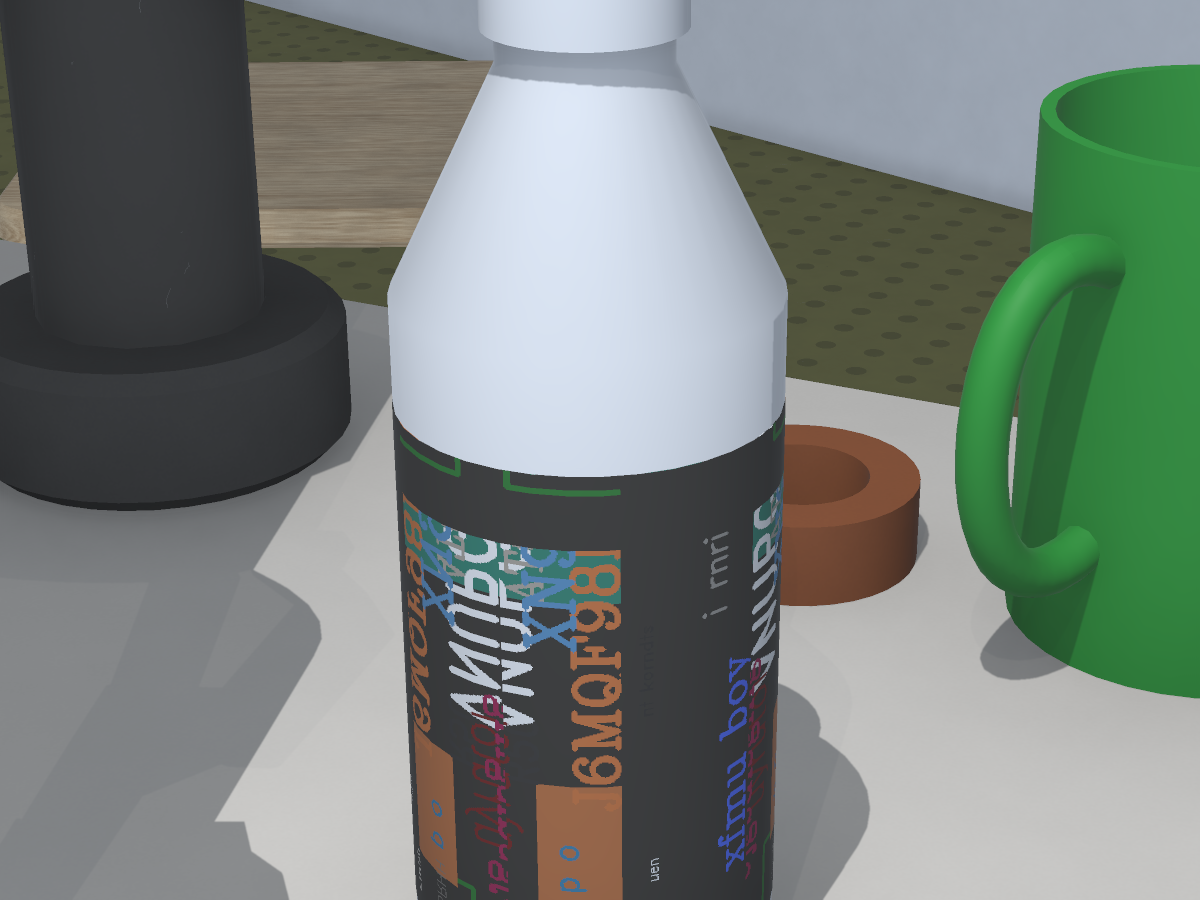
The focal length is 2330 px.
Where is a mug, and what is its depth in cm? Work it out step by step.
Location: (1098, 389)
Endpoints: (1077, 80), (1077, 668)
Apparent size = 668 - 80 = 588 px
Physical size: about 12.1 cm
Depth = focal length * physical size / apparent size = 2330 * 12.1 / 588 = 47.9 cm
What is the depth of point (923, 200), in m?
3.151
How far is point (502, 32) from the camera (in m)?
0.319
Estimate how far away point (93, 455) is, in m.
0.542
